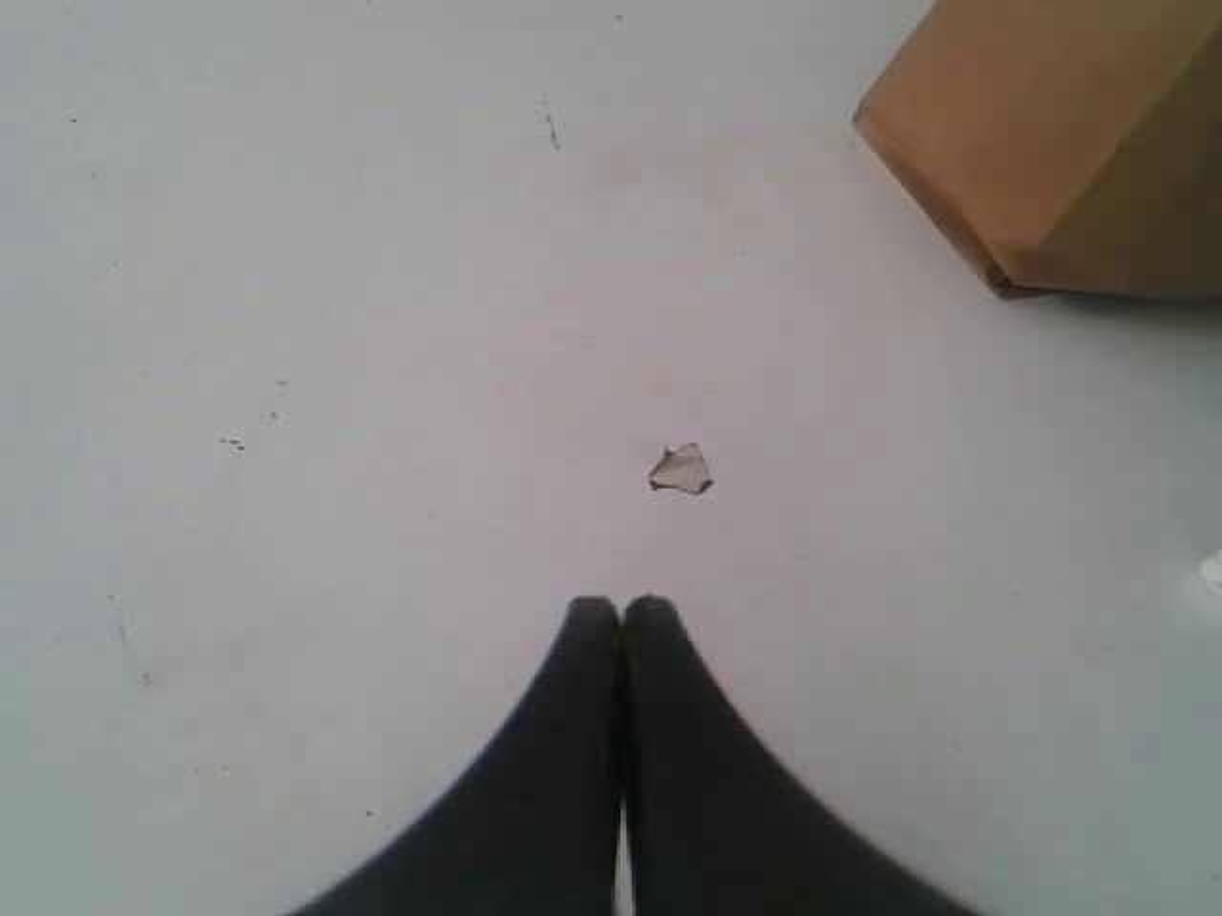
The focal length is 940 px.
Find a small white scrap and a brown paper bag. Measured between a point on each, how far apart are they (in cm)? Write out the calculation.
Small white scrap: pixel (680, 472), depth ≈ 31.2 cm
Brown paper bag: pixel (1051, 128), depth ≈ 34.7 cm
Gap across the image ≈ 18.5 cm
Depth gap = 34.7 − 31.2 = 3.5 cm
Total distance = √(gap across the image² + depth gap²) = √(18.5² + 3.5²) = 18.8 cm
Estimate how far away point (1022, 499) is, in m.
0.32
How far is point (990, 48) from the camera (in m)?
0.38
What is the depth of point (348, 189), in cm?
40.8
